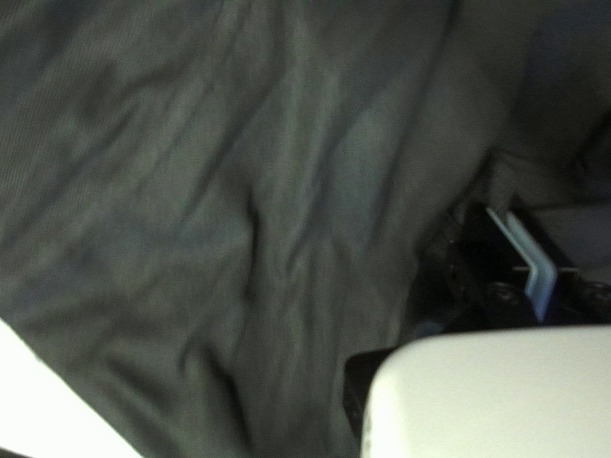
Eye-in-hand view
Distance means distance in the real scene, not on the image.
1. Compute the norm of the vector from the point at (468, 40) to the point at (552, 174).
76 mm
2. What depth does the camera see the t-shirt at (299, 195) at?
166 mm
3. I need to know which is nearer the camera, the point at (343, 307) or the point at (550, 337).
the point at (550, 337)
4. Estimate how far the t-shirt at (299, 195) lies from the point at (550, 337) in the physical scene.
105 mm
